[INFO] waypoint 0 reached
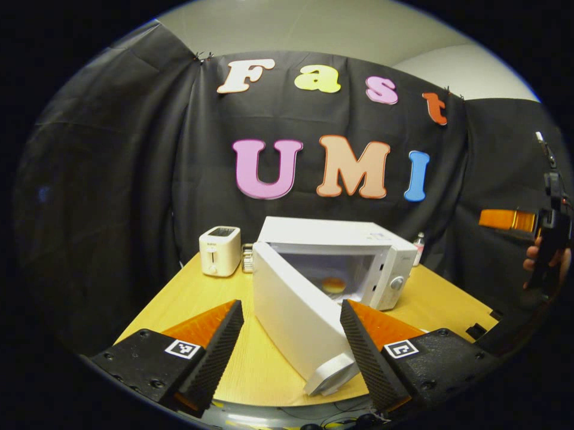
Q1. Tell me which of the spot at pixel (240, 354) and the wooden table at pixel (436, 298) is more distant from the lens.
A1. The wooden table at pixel (436, 298)

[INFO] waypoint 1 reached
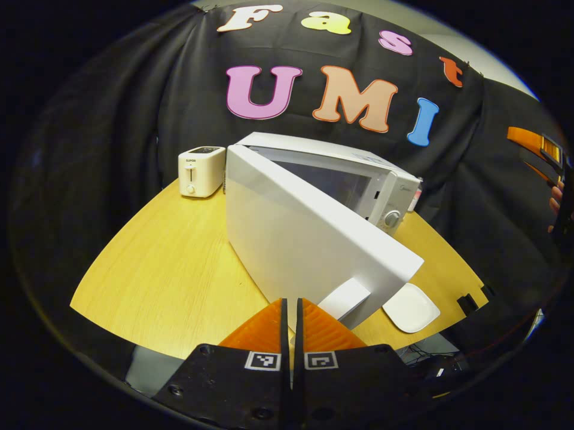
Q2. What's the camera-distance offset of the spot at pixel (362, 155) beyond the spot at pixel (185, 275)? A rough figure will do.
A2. Roughly 13 centimetres

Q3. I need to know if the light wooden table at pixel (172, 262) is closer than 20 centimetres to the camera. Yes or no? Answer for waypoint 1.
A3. No

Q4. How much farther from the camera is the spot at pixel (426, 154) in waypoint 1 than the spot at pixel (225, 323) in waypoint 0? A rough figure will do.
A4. 64 centimetres

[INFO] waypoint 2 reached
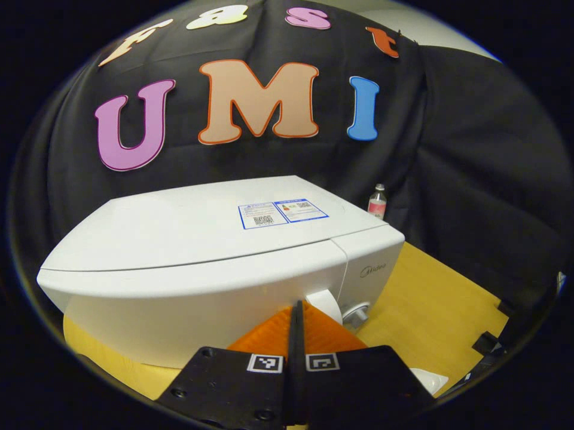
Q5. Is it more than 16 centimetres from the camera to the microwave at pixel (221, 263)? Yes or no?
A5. No

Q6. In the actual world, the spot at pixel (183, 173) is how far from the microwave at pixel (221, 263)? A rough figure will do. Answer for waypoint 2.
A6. Roughly 46 centimetres

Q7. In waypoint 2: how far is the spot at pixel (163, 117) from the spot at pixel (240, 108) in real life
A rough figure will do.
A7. Roughly 22 centimetres

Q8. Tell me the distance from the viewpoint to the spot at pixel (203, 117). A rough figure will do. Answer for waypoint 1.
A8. Roughly 66 centimetres

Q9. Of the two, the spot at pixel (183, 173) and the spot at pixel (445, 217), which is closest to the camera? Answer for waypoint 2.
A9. The spot at pixel (183, 173)

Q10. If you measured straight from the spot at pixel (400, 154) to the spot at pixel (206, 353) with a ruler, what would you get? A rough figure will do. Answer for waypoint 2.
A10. Roughly 94 centimetres

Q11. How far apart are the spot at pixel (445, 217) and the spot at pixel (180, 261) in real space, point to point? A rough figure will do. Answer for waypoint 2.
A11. Roughly 103 centimetres

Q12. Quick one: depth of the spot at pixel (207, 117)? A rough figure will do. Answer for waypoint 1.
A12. Roughly 66 centimetres

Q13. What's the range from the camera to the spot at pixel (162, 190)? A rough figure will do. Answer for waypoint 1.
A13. Roughly 75 centimetres

